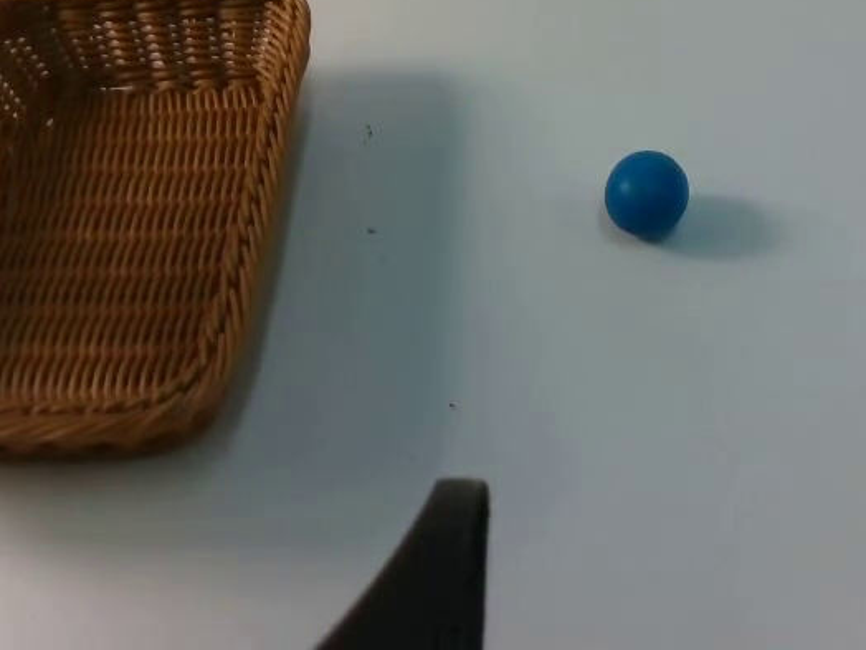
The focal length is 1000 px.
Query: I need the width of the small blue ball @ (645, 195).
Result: 4.0 centimetres.
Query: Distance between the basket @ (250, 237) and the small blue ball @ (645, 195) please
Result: 18.5 centimetres.
